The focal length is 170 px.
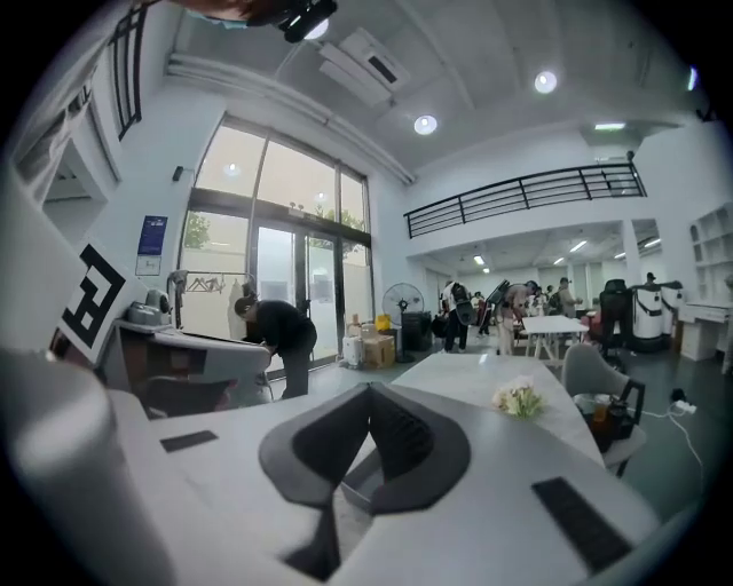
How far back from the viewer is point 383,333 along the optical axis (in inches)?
140.75

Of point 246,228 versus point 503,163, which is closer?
point 246,228

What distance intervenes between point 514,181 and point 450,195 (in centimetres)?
161.1

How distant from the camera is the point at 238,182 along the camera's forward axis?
207.1 centimetres

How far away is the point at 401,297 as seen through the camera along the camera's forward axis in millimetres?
3279

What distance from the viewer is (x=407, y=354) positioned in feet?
11.36

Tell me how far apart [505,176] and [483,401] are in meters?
4.89

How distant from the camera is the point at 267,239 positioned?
2393 millimetres

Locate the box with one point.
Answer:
(357, 489)

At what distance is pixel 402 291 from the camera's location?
10.644 feet

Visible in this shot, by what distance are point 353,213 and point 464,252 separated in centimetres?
323.9

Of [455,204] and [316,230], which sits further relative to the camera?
[455,204]

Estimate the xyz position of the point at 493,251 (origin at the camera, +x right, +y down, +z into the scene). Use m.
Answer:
(3.619, -1.379, 4.363)

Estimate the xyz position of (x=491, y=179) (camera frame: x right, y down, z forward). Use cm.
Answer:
(292.6, -285.6, 314.6)

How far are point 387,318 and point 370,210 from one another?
2676mm

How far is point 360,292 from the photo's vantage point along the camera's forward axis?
3773mm

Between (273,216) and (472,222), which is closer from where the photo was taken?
(273,216)

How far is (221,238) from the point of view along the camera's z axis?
1921mm
